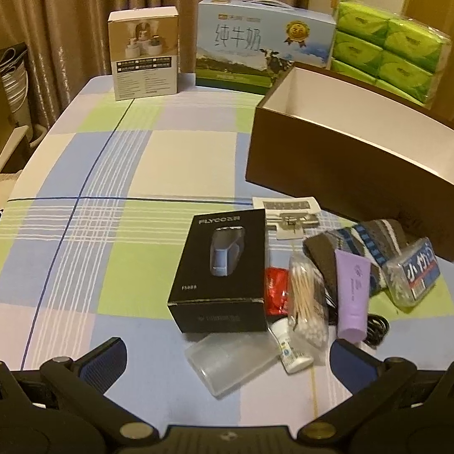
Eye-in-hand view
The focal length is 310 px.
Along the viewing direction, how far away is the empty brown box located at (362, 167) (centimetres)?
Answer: 34.1 centimetres
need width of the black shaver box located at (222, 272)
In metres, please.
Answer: 0.077 metres
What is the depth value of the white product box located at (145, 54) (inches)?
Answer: 19.1 inches
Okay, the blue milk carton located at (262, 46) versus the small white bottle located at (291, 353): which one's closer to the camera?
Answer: the small white bottle
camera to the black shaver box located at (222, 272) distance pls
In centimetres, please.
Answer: 26.2 centimetres
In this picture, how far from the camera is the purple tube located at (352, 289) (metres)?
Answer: 0.294 metres
